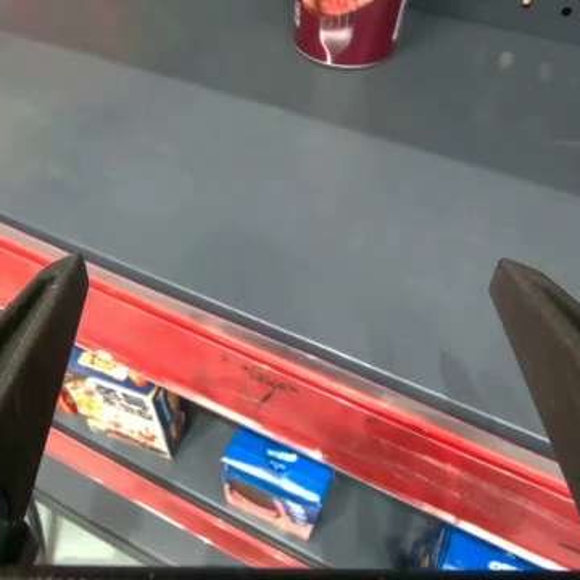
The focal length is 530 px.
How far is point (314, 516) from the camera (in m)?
0.473
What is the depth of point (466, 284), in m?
0.259
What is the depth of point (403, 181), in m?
0.298
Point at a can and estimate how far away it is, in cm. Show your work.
Location: (345, 29)
Endpoints: (295, 33), (397, 33)
Span in pixels = 397 - 295 = 102 px
Real span ≈ 6.8 cm
Depth = focal length × real span / span in pixels = 530 × 6.8 / 102 = 35.3 cm
